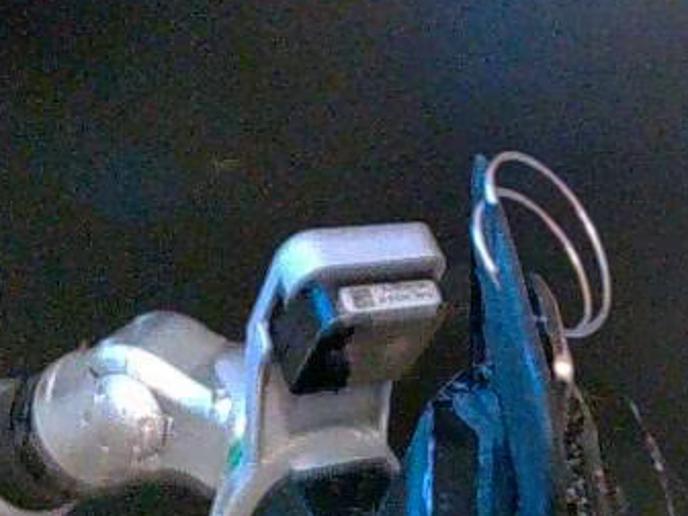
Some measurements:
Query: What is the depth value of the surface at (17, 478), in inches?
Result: Roughly 12.8 inches.
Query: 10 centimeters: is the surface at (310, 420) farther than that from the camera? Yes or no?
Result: yes
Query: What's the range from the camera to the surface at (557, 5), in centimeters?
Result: The depth is 83.8 centimeters.
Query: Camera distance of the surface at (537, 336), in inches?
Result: About 3.2 inches.
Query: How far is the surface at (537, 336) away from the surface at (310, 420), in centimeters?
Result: About 15.2 centimeters.
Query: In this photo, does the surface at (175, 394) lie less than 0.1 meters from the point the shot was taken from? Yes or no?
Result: no
